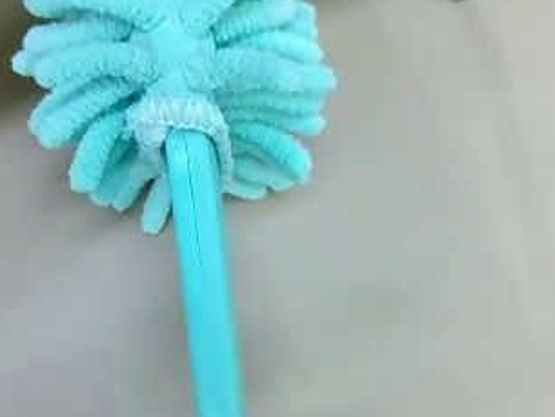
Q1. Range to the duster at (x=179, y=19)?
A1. 0.133 meters.

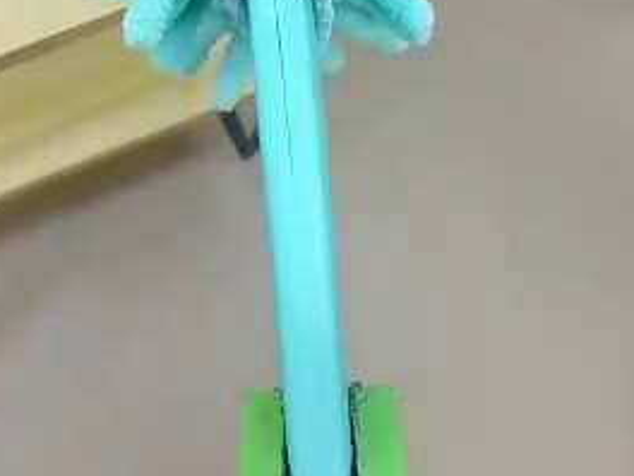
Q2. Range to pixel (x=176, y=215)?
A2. 0.646 meters.

